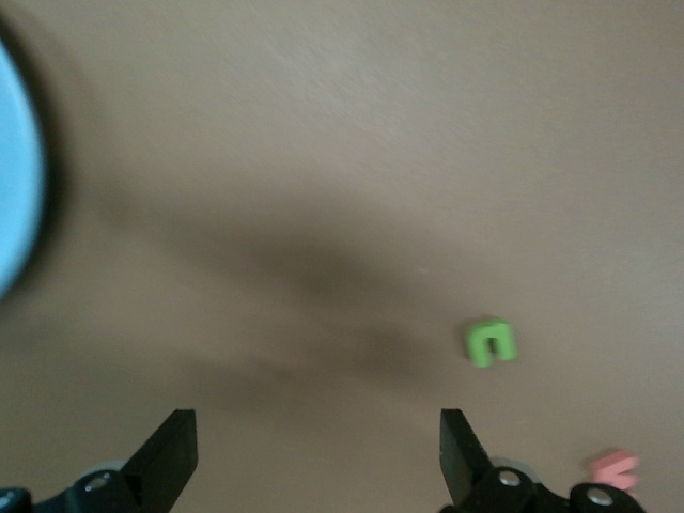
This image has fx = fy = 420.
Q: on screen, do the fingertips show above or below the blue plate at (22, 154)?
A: below
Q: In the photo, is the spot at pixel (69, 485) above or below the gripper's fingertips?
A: below
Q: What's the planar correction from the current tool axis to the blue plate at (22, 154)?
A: left by 13.8 cm, up by 10.9 cm
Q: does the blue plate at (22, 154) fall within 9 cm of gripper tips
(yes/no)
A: no
